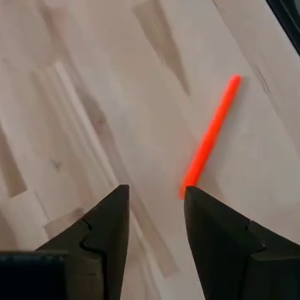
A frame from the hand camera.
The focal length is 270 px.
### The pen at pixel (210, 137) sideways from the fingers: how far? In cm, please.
6.1 to the right

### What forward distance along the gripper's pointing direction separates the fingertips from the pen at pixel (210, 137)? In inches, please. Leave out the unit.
6.2

